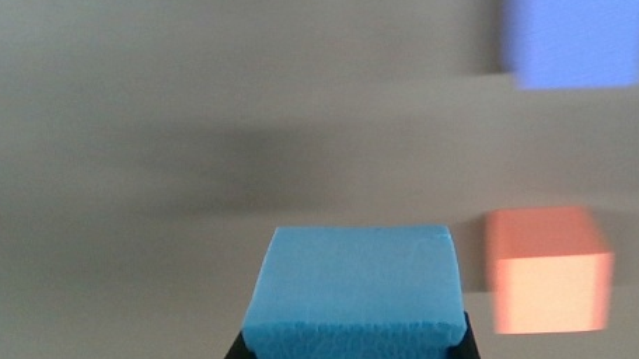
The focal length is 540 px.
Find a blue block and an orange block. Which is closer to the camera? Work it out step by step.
Blue block: pixel (355, 317), depth: about 13.8 cm
Orange block: pixel (548, 254), depth: about 33.5 cm
Compare the depths: 13.8 < 33.5
Closer to the camera: blue block
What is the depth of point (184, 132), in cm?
36.6
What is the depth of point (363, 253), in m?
0.170
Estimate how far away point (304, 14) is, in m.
0.332
